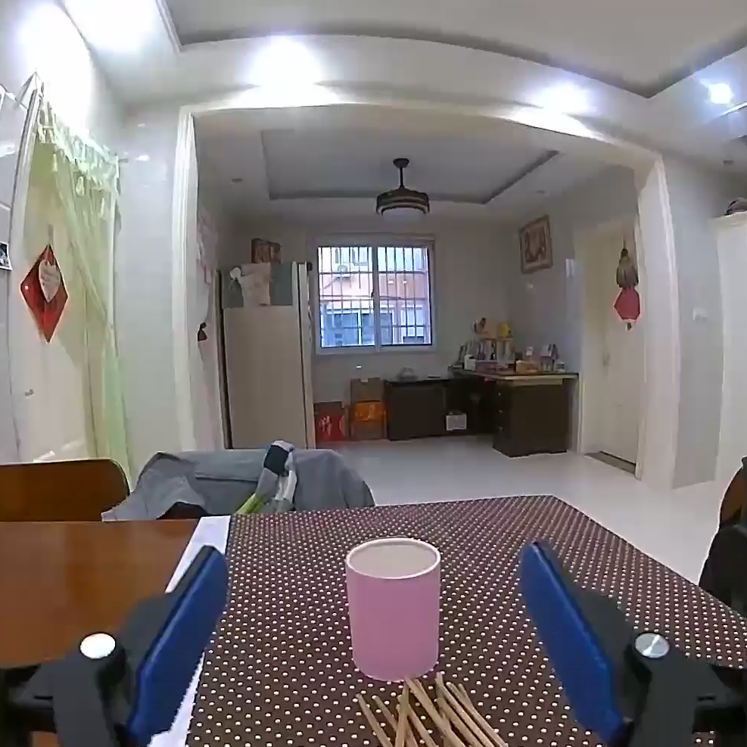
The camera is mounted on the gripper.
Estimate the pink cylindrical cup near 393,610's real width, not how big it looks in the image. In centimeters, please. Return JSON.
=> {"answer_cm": 7.7}
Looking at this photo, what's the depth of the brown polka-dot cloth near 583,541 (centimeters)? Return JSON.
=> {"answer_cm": 62.0}
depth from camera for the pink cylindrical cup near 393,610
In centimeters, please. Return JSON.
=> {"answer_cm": 35.0}
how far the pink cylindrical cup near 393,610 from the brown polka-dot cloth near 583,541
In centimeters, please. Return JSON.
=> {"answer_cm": 39.9}
